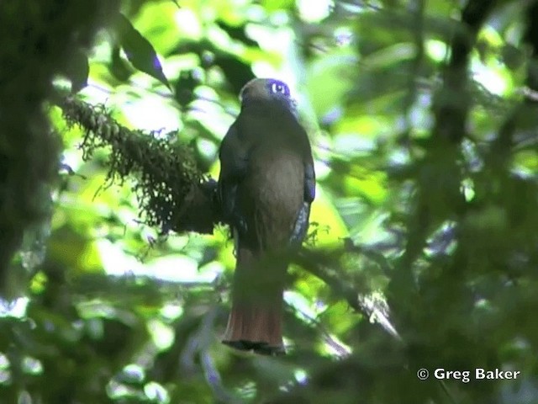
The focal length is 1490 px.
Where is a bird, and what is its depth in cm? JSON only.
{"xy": [265, 209], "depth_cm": 144.8}
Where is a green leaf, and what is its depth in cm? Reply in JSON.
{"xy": [139, 50], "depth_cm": 124.6}
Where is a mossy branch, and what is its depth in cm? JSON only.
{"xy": [150, 169], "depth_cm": 141.2}
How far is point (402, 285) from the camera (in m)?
0.86
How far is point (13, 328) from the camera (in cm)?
110.9
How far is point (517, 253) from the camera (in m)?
0.85
